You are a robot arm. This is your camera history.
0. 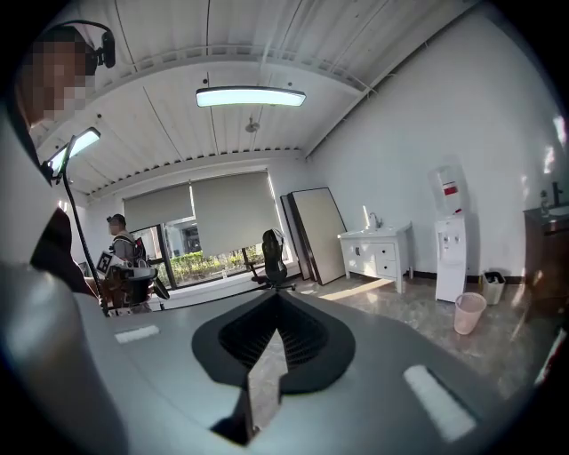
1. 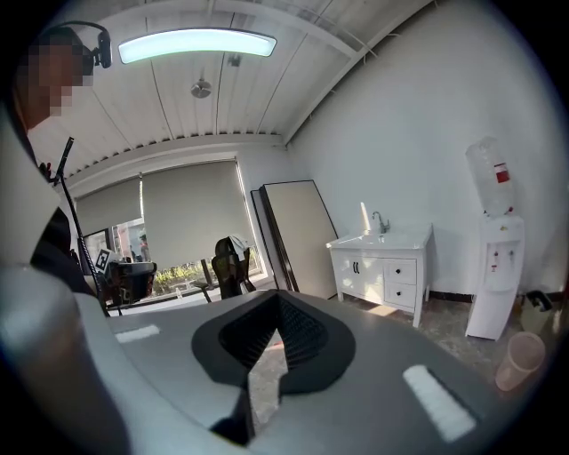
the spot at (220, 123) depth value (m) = 1.7
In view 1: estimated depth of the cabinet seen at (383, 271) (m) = 1.0
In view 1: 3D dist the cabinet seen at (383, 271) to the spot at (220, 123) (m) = 2.9
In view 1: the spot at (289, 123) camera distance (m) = 2.1
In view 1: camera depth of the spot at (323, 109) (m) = 1.6
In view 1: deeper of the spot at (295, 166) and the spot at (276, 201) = spot at (295, 166)
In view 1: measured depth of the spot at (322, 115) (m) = 1.7
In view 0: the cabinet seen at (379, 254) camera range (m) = 1.6
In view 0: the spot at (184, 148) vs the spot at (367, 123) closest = spot at (367, 123)
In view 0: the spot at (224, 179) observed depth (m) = 2.8
